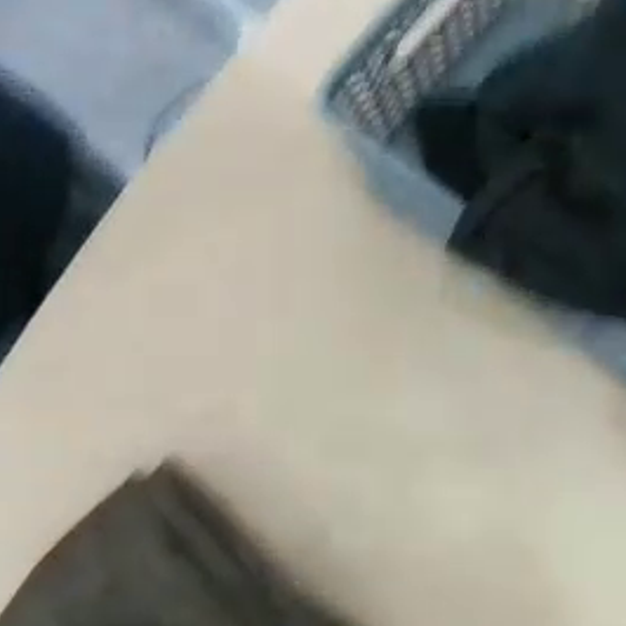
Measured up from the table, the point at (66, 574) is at 7 centimeters.
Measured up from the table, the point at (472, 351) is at 0 centimeters.
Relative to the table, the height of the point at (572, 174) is 17 centimeters.
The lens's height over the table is 54 centimeters.
